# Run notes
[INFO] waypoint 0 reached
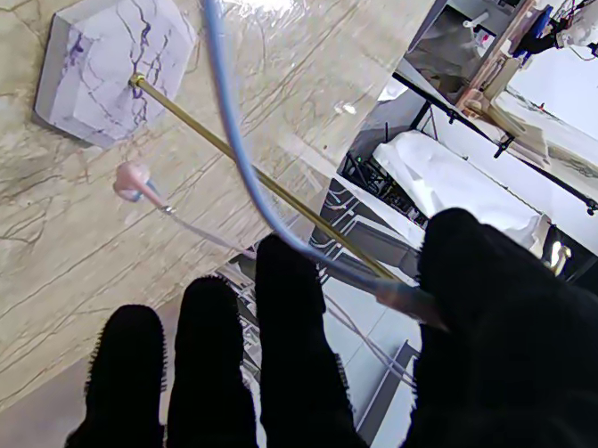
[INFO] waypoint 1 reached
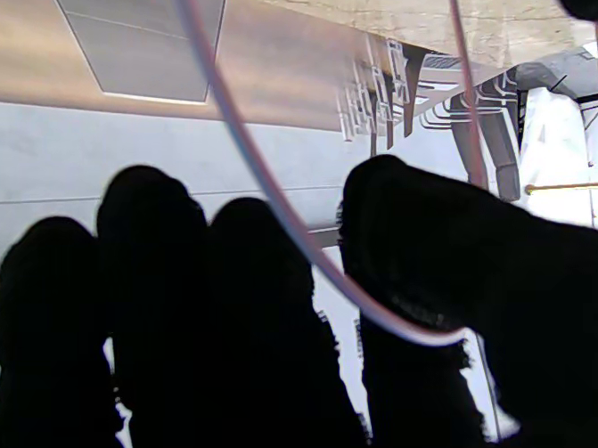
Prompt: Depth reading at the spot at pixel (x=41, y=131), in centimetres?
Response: about 44.4 cm

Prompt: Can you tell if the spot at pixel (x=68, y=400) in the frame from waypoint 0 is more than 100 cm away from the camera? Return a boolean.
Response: false

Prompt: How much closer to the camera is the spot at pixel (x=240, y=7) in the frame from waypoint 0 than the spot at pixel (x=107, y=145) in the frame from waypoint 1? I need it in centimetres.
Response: 15.9 cm

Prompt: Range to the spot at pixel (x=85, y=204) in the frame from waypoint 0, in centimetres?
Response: about 32.7 cm

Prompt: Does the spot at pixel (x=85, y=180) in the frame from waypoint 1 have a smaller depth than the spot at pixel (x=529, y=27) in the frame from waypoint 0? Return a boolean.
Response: true

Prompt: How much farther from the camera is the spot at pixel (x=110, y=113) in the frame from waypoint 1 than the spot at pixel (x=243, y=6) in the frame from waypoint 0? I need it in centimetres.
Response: 16.0 cm

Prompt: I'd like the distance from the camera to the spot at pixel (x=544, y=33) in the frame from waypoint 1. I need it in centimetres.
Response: about 73.6 cm

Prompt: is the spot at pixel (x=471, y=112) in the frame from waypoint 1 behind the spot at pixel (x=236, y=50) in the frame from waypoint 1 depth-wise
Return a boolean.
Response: true

